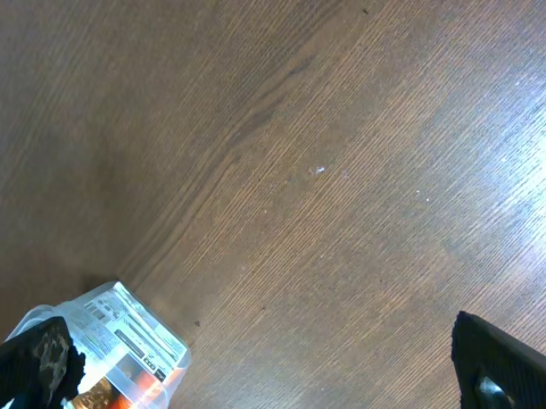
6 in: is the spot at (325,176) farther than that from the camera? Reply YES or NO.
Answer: YES
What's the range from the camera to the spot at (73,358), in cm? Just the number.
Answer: 9
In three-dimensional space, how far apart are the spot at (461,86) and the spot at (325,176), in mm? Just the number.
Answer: 118
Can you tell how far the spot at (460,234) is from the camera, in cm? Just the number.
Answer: 30
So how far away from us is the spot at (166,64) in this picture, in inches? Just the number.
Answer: 12
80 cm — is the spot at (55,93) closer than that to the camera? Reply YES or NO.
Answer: YES
